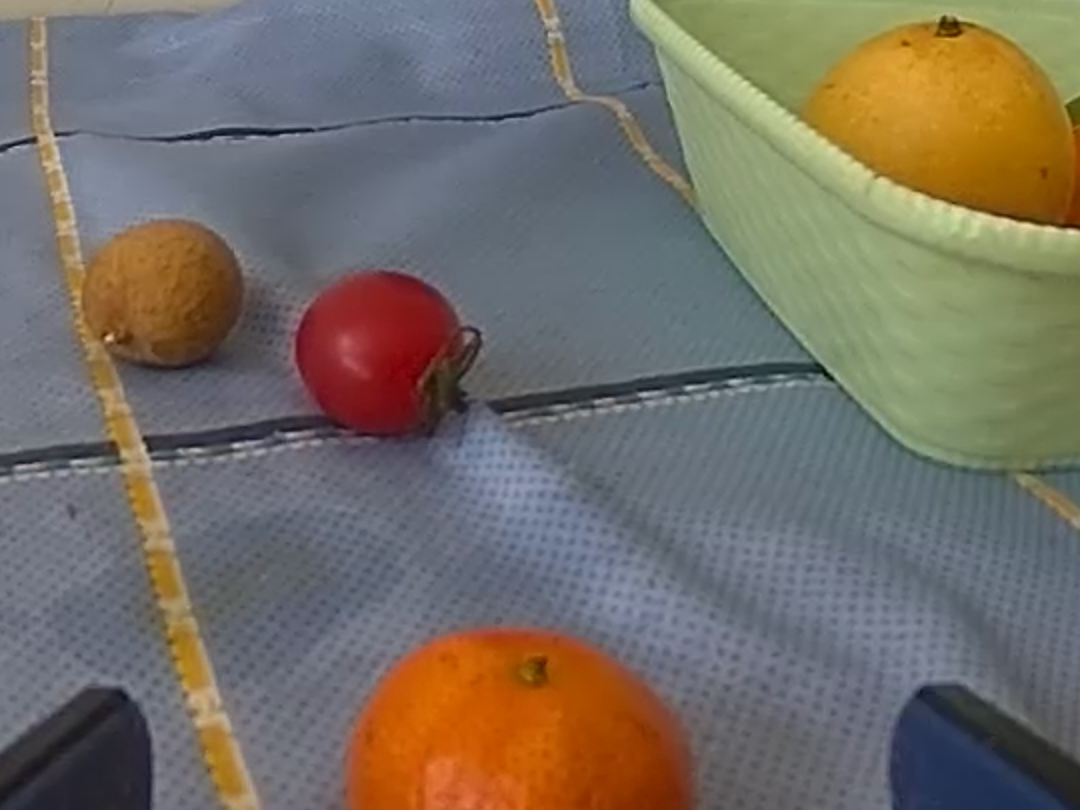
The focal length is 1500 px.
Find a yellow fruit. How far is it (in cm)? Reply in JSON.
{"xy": [943, 105], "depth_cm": 29.4}
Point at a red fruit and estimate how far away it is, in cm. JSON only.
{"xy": [387, 357], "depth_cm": 24.4}
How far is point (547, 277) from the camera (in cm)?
31.5
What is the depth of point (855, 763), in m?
0.191
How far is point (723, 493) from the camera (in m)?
0.246
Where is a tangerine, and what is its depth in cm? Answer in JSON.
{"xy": [521, 783], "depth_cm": 14.7}
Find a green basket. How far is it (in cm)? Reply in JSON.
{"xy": [999, 339], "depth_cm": 23.7}
